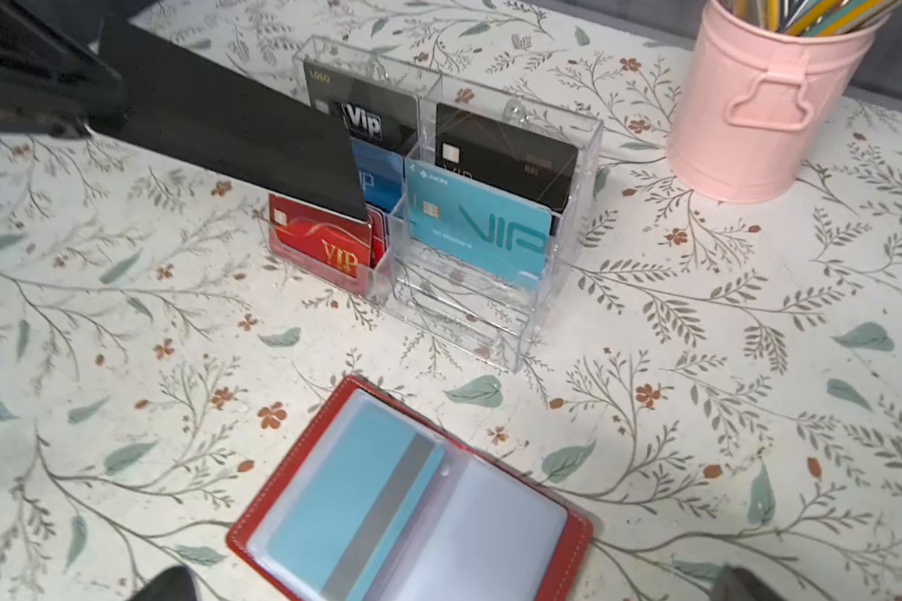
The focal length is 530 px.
Prompt: From the viewpoint of someone looking back toward the camera, is the teal VIP card @ (477, 229) right of the black credit card @ (237, 132)?
Response: No

Prompt: If the photo is rotated 90 degrees clockwise, which ends up farther right: the teal VIP card @ (477, 229) or the black credit card @ (237, 132)?
Response: The black credit card

Prompt: If you edit the photo so the teal VIP card @ (477, 229) and the black credit card @ (237, 132) trade places, would the teal VIP card @ (477, 229) then be on the left or right of the black credit card @ (237, 132)?
Response: Left

Prompt: Which of the black credit card @ (237, 132) or the teal VIP card @ (477, 229) sits with a smaller gap to the image's upper border?
Response: The black credit card

